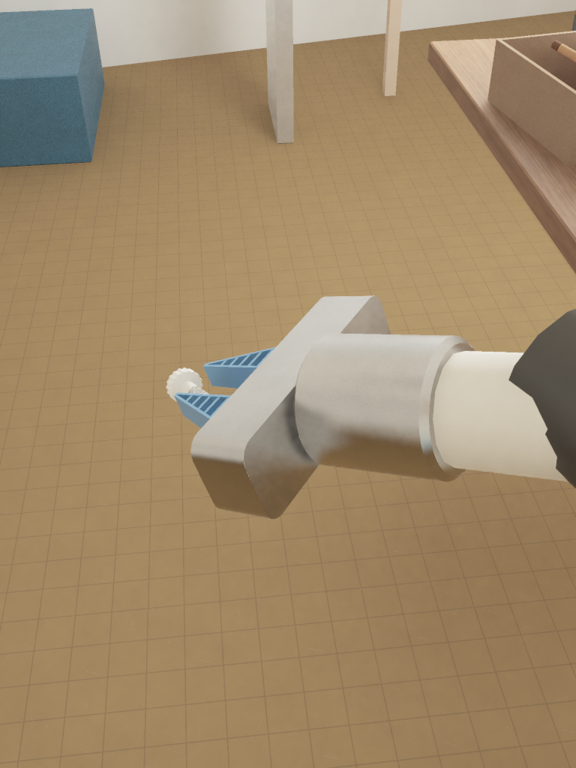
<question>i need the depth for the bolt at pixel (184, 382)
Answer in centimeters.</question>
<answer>45.4</answer>
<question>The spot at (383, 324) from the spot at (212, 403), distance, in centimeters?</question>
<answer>9.9</answer>
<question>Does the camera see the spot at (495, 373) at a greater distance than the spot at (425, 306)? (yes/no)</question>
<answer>No</answer>
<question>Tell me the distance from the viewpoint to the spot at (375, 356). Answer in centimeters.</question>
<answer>35.8</answer>
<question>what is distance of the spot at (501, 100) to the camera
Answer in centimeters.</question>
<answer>103.5</answer>
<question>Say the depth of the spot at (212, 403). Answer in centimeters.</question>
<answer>41.9</answer>
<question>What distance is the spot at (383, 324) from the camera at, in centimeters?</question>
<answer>43.8</answer>
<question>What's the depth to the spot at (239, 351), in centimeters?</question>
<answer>176.5</answer>
